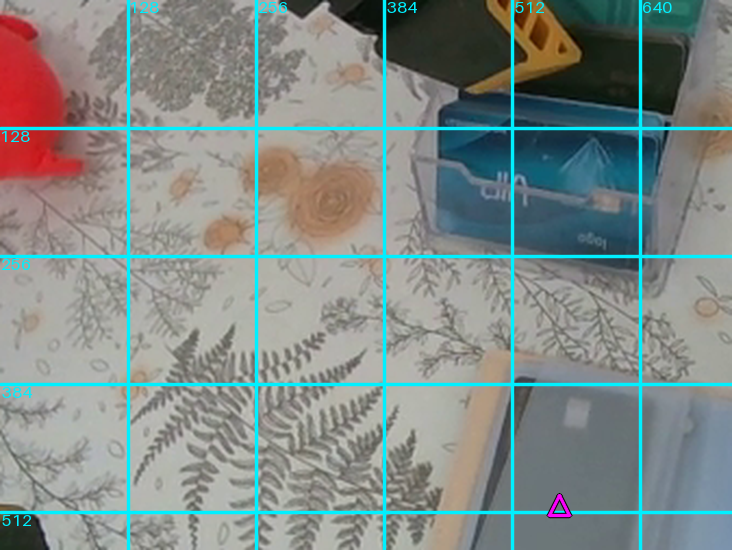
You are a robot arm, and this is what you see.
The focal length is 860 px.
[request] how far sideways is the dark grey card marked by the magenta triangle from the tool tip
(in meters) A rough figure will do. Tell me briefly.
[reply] Probably 0.03 m right.
